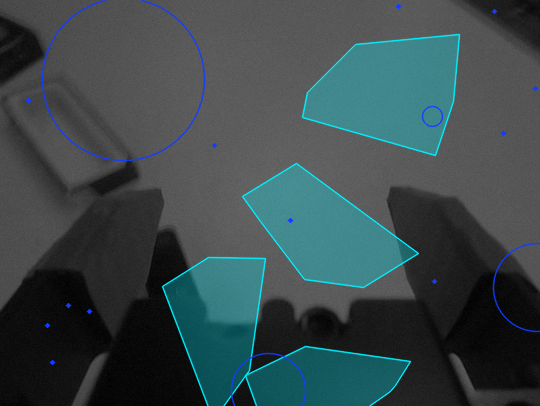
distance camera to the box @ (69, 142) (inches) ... 9.2
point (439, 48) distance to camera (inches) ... 15.5
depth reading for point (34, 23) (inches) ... 12.3
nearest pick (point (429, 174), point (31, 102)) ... point (31, 102)
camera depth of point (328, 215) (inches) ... 9.8
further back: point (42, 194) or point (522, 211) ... point (522, 211)
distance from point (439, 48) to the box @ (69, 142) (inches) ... 16.1
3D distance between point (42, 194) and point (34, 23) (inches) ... 7.9
